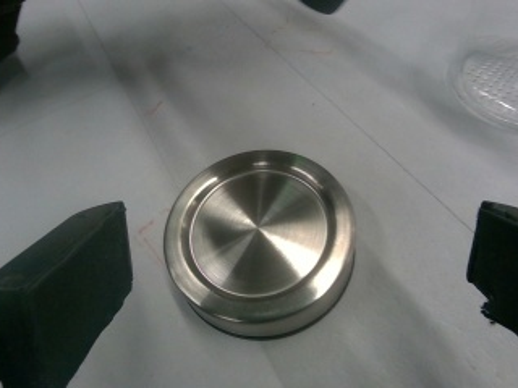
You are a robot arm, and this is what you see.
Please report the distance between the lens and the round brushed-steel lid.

Estimated at 13.0 cm.

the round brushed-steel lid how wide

Close to 6.8 cm.

